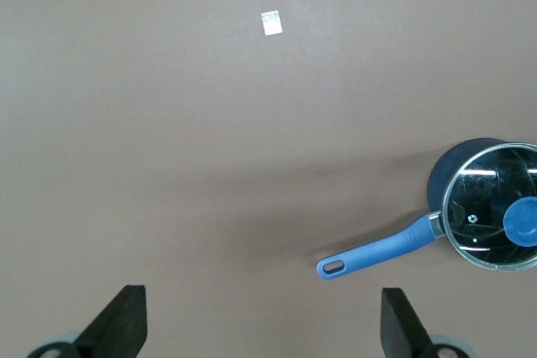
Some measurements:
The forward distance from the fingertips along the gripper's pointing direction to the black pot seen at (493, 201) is 0.341 m.
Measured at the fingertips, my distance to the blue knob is 0.415 m.
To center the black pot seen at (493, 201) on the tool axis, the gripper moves 0.269 m to the right and 0.040 m down.
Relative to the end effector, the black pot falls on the right.
